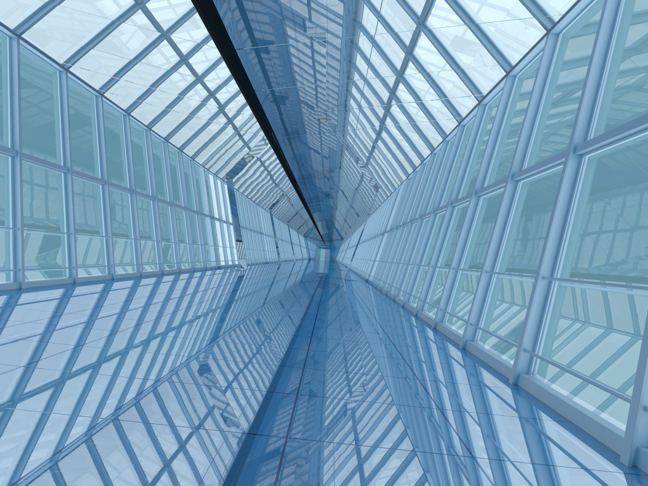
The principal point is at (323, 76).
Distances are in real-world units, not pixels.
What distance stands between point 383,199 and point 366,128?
1322 centimetres

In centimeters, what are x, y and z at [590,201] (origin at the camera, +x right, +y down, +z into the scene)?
(1518, 714, 3050)

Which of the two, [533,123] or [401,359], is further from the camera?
[533,123]

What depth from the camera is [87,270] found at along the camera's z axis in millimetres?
29293

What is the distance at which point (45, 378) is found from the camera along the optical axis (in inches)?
143

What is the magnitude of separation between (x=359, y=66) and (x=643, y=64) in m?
38.7

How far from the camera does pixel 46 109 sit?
1458 inches

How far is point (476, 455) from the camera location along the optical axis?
9.56ft

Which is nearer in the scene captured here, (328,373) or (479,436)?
(479,436)

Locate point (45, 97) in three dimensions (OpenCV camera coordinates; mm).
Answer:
(-19662, 1488, 37790)

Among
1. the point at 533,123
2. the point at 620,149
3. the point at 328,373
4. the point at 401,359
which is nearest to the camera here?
the point at 328,373

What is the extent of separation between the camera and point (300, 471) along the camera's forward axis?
8.13 ft

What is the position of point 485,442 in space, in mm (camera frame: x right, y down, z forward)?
(948, 2149, 3141)

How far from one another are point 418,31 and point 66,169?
8318 mm

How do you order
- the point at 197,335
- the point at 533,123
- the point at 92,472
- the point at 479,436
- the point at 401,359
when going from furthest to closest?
the point at 533,123 → the point at 197,335 → the point at 401,359 → the point at 479,436 → the point at 92,472

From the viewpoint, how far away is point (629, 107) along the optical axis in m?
37.1

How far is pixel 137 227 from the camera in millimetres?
15000

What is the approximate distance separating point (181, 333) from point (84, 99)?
114ft

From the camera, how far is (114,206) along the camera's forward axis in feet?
101

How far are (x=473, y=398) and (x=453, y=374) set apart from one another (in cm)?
91

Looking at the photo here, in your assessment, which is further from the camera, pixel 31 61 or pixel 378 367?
pixel 31 61

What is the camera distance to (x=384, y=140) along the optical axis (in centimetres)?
1485

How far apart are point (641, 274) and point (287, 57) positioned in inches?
1270
